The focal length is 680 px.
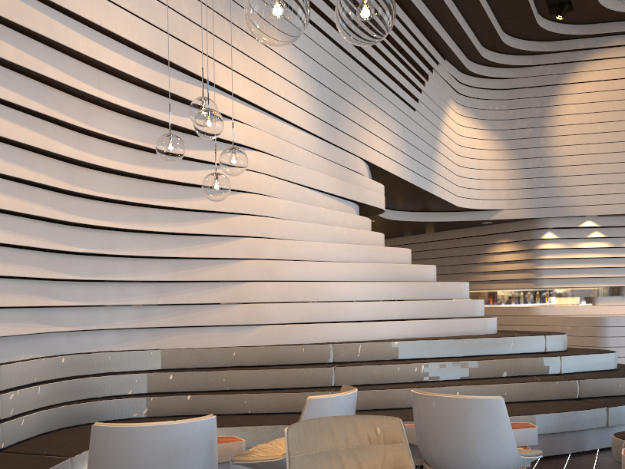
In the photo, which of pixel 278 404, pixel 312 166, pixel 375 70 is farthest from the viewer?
pixel 375 70

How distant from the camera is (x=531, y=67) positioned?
12.8 metres

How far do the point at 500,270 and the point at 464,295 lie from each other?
709 centimetres

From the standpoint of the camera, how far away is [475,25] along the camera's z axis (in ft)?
37.3

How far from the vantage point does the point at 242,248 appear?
550 centimetres

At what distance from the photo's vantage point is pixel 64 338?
15.7 feet

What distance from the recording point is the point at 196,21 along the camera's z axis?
16.3 feet

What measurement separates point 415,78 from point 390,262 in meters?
4.10

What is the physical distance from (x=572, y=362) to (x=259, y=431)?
316cm

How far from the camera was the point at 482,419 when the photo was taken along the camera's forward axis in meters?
3.46

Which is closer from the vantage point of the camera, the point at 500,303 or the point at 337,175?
the point at 337,175

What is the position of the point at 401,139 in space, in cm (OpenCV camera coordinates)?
(117, -124, 927)

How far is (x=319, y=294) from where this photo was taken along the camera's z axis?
5.88m

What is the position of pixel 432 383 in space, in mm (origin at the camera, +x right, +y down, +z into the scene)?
(1020, 1259, 5679)

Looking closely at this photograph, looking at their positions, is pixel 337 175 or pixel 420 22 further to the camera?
pixel 420 22

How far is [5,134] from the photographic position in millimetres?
3626

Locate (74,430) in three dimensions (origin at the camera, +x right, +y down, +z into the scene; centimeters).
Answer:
(-170, 139, 463)

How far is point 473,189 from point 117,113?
9025 millimetres

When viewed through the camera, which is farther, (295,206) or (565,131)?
(565,131)

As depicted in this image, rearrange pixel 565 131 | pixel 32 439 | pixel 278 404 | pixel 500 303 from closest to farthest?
pixel 32 439, pixel 278 404, pixel 565 131, pixel 500 303

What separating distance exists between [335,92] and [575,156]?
6.84 meters

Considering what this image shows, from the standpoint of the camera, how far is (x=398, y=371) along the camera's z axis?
18.5 feet

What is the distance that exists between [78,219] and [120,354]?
1238 millimetres
